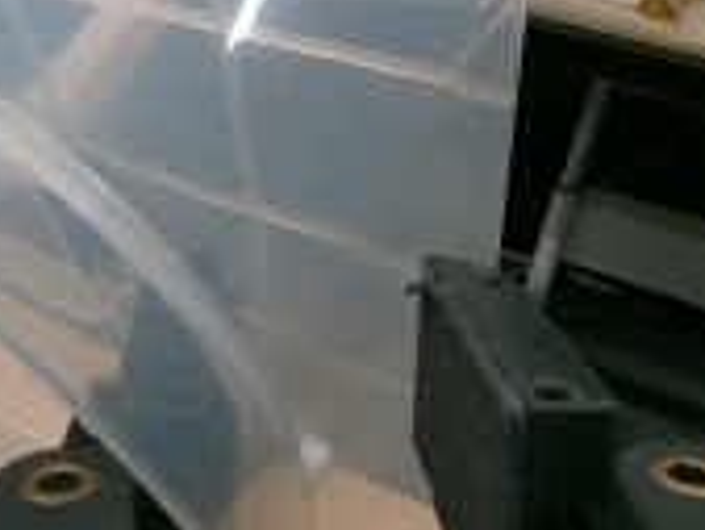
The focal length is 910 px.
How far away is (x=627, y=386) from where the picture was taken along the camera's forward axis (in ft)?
5.78

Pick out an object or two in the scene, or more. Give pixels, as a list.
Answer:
- lid [160,331]

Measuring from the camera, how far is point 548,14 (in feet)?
3.49

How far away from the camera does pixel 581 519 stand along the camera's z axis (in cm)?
7.9

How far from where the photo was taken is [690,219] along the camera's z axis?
1567mm

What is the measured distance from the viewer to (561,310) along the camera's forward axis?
6.449 ft

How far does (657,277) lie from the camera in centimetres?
160.5

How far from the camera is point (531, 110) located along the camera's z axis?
1.84 metres

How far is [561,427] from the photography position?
0.254 ft
